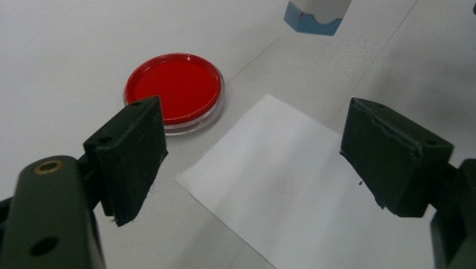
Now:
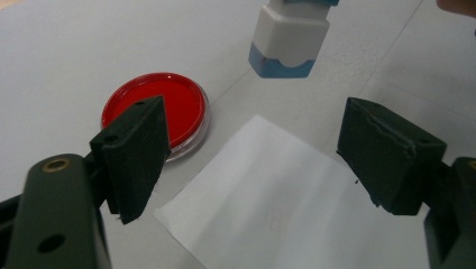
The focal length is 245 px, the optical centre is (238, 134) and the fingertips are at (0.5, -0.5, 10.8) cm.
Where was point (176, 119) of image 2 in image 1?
[194, 95]
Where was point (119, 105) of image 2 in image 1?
[140, 81]
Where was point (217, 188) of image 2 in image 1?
[233, 157]
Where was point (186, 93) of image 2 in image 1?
[203, 73]
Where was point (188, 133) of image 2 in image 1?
[206, 107]
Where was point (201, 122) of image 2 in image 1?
[217, 99]
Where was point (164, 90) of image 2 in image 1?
[183, 69]
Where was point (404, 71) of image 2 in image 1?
[403, 59]
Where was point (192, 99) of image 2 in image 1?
[209, 78]
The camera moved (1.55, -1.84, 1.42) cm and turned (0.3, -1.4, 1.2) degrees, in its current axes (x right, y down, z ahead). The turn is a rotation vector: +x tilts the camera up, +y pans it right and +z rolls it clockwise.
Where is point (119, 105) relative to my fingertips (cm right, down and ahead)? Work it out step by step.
Same point in image 1: (140, 81)
Lens distortion: small
Without the rotation = (140, 81) rotated by (-0.3, 1.4, -1.2) degrees = (146, 85)
Shift in x = 146 - 119 = 27 px
Pixels from centre = 146 - 238 = -92 px
Depth = (focal length * move right - pixels from centre * move ahead) / shift = (245 * 1.55 - (-92) * 1.42) / 27 = (379.75 - (-130.64)) / 27 = 510.39 / 27 = 18.9 cm
Right of the camera = (x - centre x) * depth / focal length = (119 - 238) * 18.9 / 245 = -9.2 cm
Down from the camera = (y - centre y) * depth / focal length = (105 - 134) * 18.9 / 245 = -2.2 cm
Offset = (right, down, depth) - fingertips = (-9.2, -2.2, 18.9) - (0.5, -0.5, 10.8) = (-9.7, -1.7, 8.1) cm
Between the fingers? no
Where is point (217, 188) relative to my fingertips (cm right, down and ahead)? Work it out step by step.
Same point in image 1: (233, 157)
Lens distortion: small
Without the rotation = (233, 157) rotated by (-0.3, 1.4, -1.2) degrees = (239, 158)
Shift in y = 158 - 188 = -30 px
Pixels from centre = 158 - 134 = 24 px
Depth = (focal length * move down - pixels from centre * move ahead) / shift = (245 * (-1.84) - 24 * 1.42) / (-30) = (-450.8 - 34.08) / (-30) = -484.88 / (-30) = 16.2 cm
Right of the camera = (x - centre x) * depth / focal length = (217 - 238) * 16.2 / 245 = -1.4 cm
Down from the camera = (y - centre y) * depth / focal length = (188 - 134) * 16.2 / 245 = 3.6 cm
Offset = (right, down, depth) - fingertips = (-1.4, 3.6, 16.2) - (0.5, -0.5, 10.8) = (-1.9, 4.1, 5.4) cm
Between the fingers? no
